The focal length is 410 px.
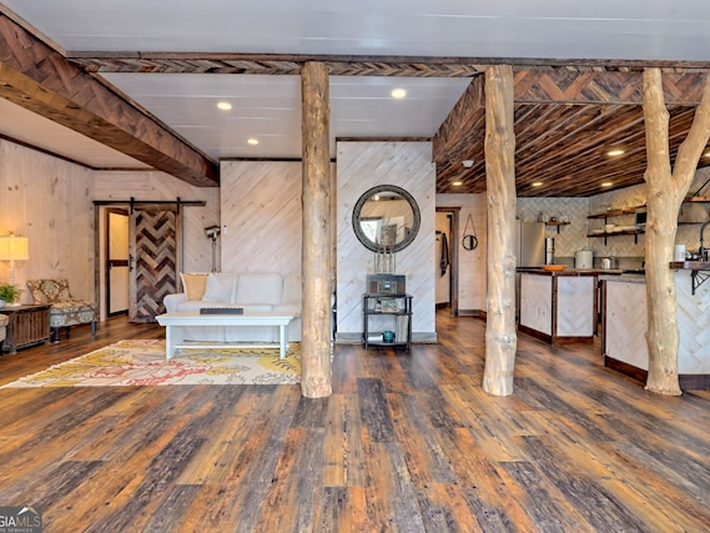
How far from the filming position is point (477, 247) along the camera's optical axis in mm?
8830

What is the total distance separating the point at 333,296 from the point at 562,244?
5.76m

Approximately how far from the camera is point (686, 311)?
140 inches

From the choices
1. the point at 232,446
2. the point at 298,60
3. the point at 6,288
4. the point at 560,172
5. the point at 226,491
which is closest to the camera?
the point at 226,491

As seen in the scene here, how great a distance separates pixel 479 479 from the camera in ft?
6.84

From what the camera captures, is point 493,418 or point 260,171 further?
point 260,171

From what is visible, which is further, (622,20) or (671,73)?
(671,73)

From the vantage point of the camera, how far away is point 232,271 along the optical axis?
6955 millimetres

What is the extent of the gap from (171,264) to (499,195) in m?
6.56

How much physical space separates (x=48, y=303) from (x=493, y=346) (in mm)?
6020

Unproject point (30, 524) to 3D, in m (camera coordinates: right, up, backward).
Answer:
(-1.39, -1.11, -1.76)

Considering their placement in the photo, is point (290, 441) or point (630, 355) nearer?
point (290, 441)

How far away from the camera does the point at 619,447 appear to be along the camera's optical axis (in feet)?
7.98

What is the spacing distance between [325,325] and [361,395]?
0.66m

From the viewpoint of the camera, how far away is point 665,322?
340 cm

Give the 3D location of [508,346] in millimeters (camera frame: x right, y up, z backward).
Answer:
(1302, -677, -3416)

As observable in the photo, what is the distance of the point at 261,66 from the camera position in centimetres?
349

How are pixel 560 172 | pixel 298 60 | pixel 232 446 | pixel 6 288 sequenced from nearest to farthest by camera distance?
1. pixel 232 446
2. pixel 298 60
3. pixel 6 288
4. pixel 560 172

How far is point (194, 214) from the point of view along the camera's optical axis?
780 centimetres

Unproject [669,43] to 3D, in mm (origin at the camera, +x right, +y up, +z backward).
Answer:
(2496, 1772, -3174)

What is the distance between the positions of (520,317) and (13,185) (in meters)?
7.82

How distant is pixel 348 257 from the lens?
18.8 feet

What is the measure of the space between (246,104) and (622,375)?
4.84m
